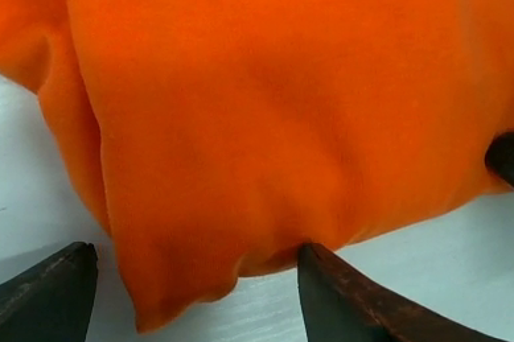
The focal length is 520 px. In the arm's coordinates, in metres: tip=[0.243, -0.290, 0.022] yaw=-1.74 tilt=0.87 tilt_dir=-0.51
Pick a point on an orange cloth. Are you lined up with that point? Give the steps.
Orange cloth: pixel (270, 61)
Spot straight below the gripper: (190, 253)
Gap right in the picture ~ 0.017 m
Gap up in the picture ~ 0.053 m
Picture right, in the arm's axes = (cos(yaw), sin(yaw)) = (cos(-1.74), sin(-1.74)) = (-0.168, -0.986)
Picture up, in the arm's axes = (-sin(yaw), cos(yaw)) = (0.986, -0.168)
Move = gap right * picture right + gap up * picture up = 0.017 * (-0.168, -0.986) + 0.053 * (0.986, -0.168) = (0.049, -0.026) m
Goal = tip + move = (0.243, -0.290) + (0.049, -0.026) = (0.292, -0.316) m
Distance to move = sqrt(0.049**2 + (-0.026)**2) = 0.055 m
Lined up (within 0.02 m)? 0.055 >= 0.02, so no
